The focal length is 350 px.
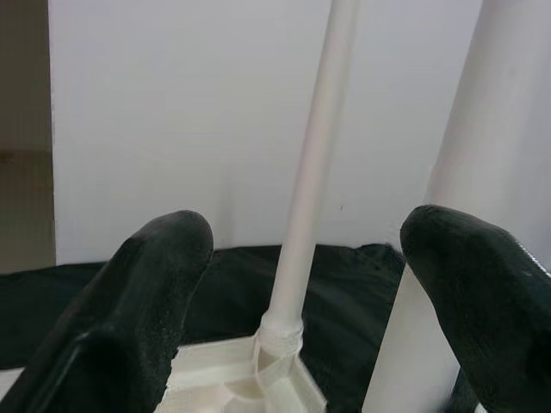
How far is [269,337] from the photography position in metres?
0.346

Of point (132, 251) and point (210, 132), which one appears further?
point (210, 132)

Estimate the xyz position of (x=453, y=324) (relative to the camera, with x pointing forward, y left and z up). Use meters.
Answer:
(0.075, -0.038, -0.026)

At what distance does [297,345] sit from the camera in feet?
1.129

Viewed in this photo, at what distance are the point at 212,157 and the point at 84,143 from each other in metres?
0.156

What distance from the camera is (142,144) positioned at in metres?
0.436

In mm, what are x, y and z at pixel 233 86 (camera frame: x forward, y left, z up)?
(470, 61, 160)

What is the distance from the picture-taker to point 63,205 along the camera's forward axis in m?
0.411

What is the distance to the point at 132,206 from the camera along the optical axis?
451mm

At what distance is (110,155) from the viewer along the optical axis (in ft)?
1.384

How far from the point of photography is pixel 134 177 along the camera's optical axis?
0.443 meters

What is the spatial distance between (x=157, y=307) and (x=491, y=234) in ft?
0.223

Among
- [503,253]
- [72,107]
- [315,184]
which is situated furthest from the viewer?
[72,107]

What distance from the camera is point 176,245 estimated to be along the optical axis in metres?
0.077

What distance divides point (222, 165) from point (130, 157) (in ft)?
0.400

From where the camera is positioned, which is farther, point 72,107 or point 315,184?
point 72,107

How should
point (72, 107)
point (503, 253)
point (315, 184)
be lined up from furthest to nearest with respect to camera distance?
point (72, 107)
point (315, 184)
point (503, 253)

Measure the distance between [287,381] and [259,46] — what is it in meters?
0.410

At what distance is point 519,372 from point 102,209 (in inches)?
18.01

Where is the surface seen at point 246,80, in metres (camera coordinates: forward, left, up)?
(0.475, 0.044, 0.170)

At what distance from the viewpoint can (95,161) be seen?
1.364ft

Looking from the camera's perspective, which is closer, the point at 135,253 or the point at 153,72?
the point at 135,253

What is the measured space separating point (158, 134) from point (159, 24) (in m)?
0.129
